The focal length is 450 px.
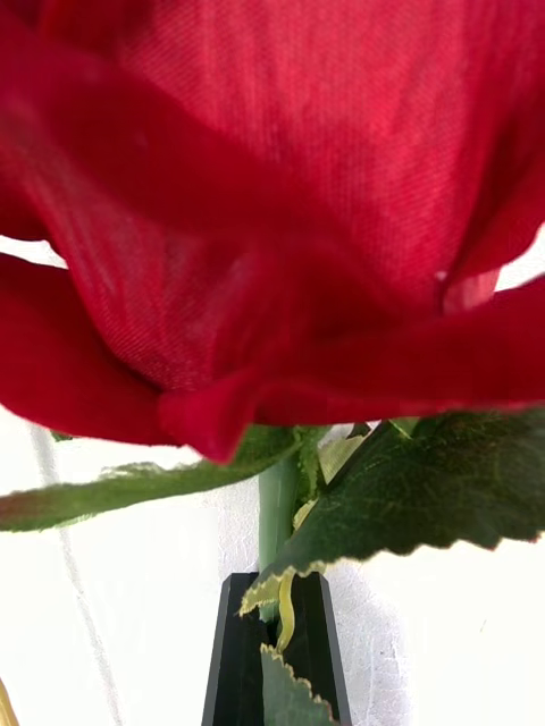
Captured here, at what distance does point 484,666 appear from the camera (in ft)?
0.34

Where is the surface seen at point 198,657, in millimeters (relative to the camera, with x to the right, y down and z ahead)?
(-17, 72, 109)

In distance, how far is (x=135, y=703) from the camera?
0.11 meters

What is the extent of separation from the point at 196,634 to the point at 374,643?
0.04 meters

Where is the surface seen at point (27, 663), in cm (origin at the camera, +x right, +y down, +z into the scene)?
(-6.1, 7.6, 11.2)

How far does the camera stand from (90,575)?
109mm

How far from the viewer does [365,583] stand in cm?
10.5

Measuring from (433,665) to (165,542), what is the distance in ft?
0.23

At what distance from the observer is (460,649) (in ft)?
0.34

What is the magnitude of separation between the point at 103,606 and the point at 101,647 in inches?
0.43

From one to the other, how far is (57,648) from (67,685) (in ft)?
0.03

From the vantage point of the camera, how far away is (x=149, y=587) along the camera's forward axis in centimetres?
10.8

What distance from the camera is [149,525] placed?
0.11 m

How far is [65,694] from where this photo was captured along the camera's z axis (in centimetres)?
11.2

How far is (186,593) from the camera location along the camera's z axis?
10.8cm

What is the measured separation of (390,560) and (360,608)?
14 mm

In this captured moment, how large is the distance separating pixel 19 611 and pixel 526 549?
0.406 feet

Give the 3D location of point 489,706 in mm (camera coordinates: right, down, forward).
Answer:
(53, 82, 105)
